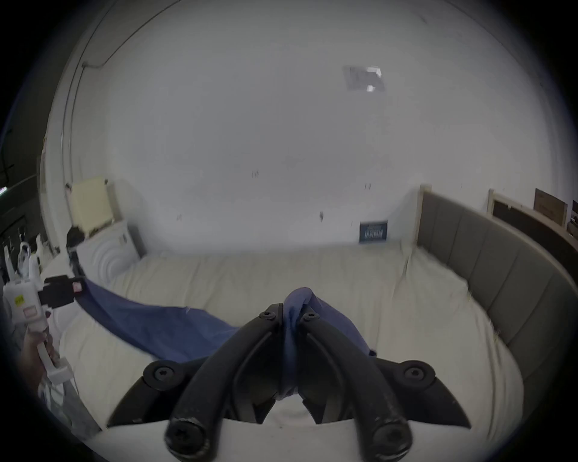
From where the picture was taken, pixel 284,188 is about ninety centimetres away.
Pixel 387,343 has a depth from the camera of thirty-four centimetres.
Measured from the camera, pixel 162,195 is one hundred one centimetres away.
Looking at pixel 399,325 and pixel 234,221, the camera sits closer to pixel 399,325.
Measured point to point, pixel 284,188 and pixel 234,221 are thirty-seven centimetres apart.
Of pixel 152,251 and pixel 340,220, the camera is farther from pixel 152,251.
